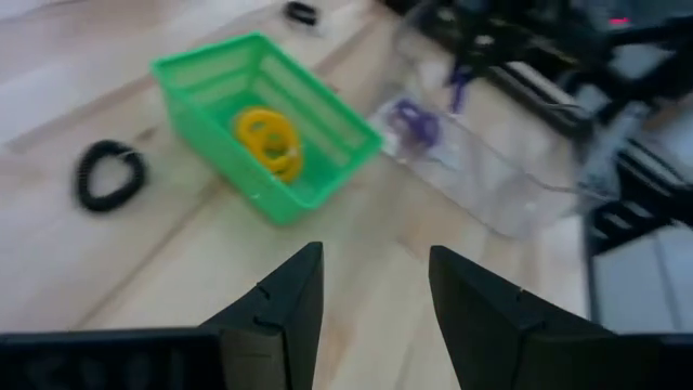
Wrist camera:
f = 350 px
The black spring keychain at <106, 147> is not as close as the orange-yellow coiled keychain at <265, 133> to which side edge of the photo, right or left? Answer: right
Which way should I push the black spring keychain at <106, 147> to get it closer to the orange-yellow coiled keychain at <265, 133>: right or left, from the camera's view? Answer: right
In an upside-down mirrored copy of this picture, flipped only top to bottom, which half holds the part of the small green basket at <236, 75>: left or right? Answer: left
